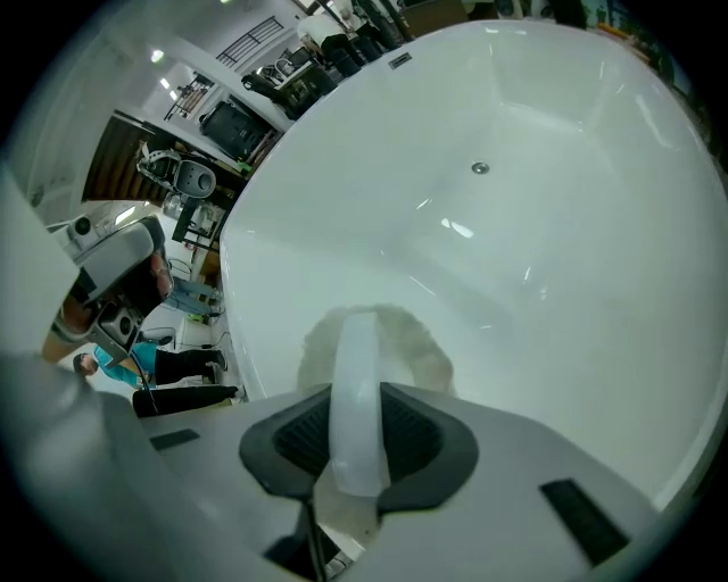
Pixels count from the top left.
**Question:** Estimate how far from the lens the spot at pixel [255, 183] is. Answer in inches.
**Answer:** 12.6 inches

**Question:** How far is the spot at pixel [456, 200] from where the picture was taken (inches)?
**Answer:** 20.2 inches

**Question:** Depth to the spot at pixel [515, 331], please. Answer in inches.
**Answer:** 14.0 inches

